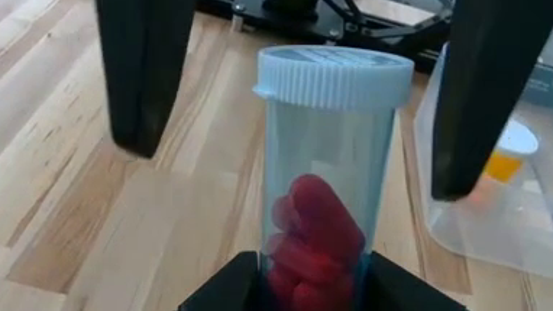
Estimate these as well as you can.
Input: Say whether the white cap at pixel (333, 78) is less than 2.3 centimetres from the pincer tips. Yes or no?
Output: No.
